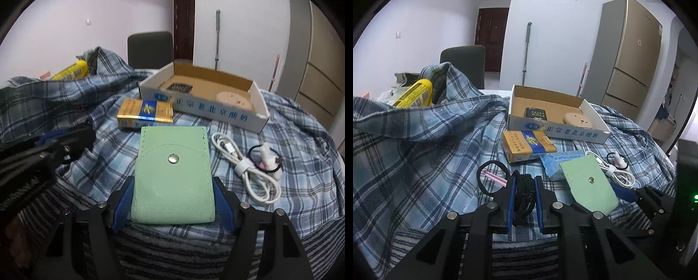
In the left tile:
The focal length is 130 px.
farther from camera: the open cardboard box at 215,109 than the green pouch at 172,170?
yes
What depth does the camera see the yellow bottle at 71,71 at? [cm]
19.2 cm
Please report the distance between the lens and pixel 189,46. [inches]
121.5 in
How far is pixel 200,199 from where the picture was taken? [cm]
10.1 cm
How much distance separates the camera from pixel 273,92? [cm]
104.0 cm
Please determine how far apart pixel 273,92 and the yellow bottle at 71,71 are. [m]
1.623 m
